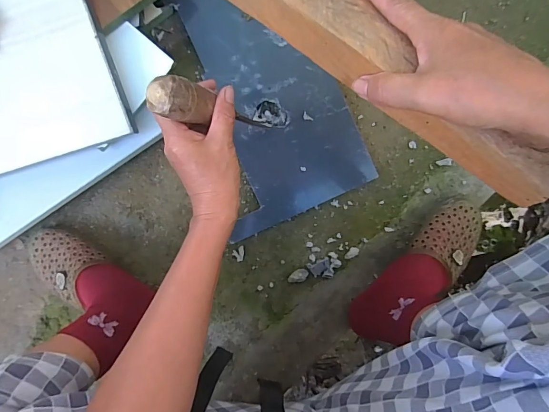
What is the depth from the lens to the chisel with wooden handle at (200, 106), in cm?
40.5
